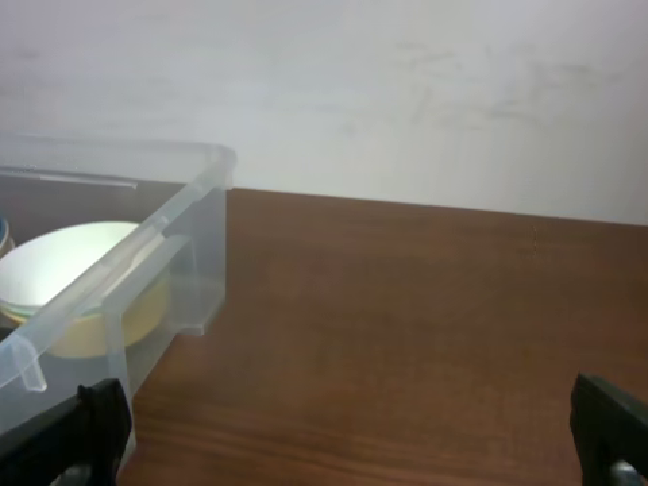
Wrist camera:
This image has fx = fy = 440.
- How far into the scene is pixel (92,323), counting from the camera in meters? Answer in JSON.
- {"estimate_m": 0.218}
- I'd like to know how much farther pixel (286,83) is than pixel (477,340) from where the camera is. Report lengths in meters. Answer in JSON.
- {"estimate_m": 0.205}
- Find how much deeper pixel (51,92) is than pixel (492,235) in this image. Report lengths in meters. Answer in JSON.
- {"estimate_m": 0.106}
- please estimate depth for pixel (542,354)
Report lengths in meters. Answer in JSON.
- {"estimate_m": 0.352}
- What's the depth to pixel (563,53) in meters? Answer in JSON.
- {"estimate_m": 0.496}
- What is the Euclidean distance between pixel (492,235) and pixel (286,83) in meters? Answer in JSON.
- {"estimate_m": 0.326}
